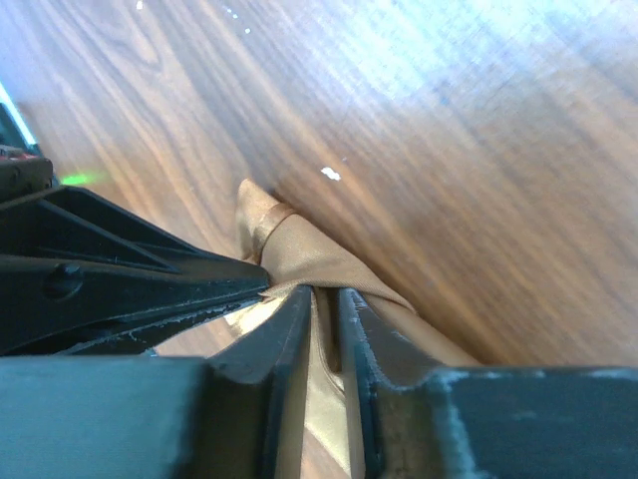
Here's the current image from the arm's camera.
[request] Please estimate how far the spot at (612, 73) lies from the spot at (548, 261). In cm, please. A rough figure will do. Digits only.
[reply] 5
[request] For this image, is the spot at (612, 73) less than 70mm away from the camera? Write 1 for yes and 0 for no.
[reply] 0
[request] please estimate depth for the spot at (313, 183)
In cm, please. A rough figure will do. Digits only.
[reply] 17
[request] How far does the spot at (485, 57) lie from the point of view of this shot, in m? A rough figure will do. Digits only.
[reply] 0.12
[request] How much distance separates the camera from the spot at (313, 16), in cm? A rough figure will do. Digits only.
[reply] 15
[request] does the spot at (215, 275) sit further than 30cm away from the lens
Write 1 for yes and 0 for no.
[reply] 0
